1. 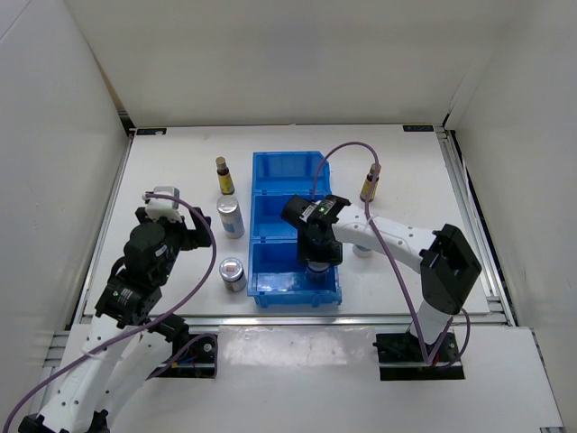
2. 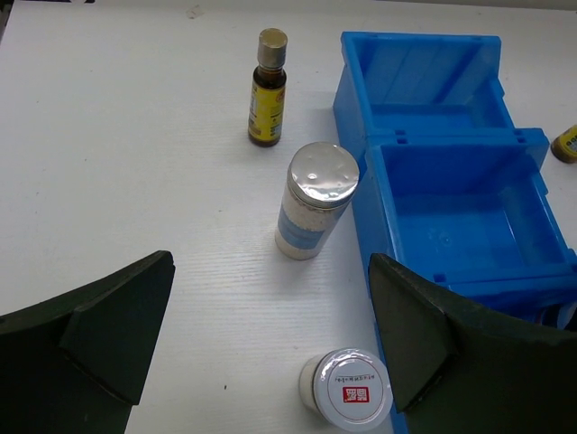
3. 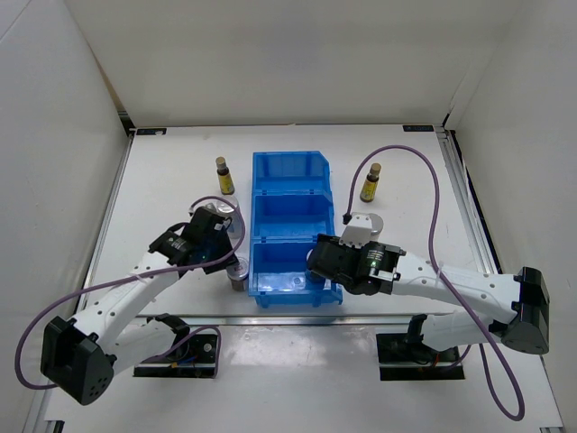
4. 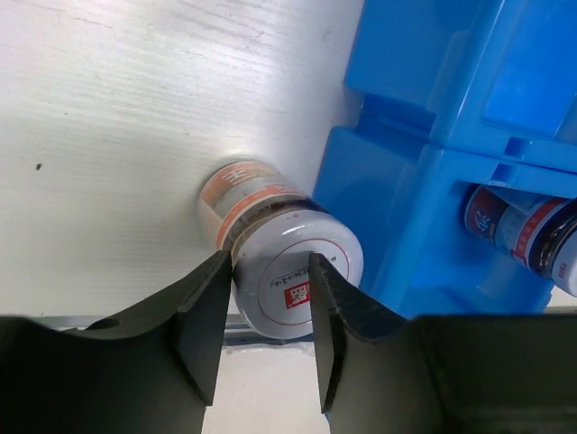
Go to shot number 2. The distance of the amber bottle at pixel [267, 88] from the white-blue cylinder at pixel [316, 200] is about 0.169 m.
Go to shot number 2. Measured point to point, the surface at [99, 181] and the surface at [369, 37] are 0.366 m apart.
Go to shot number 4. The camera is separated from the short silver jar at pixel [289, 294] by 0.153 m.
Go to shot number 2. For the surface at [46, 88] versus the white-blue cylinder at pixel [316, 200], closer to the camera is the white-blue cylinder at pixel [316, 200].
